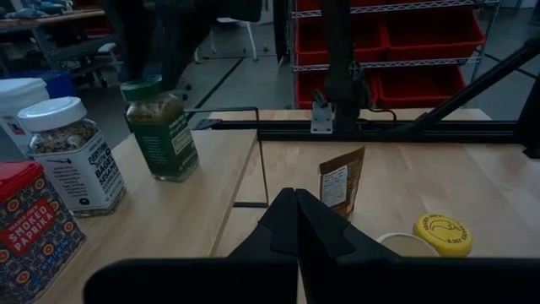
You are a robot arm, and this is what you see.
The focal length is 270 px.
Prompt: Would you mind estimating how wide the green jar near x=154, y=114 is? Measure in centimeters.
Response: About 5.1 cm.

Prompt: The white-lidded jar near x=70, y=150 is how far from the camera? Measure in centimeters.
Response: Estimated at 22.4 cm.

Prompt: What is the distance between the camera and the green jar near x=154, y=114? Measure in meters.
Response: It's roughly 0.258 m from the lens.

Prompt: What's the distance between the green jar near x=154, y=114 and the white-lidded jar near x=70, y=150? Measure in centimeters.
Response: ~7.4 cm

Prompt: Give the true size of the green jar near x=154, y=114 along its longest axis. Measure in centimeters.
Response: Around 10.8 cm, longest side.

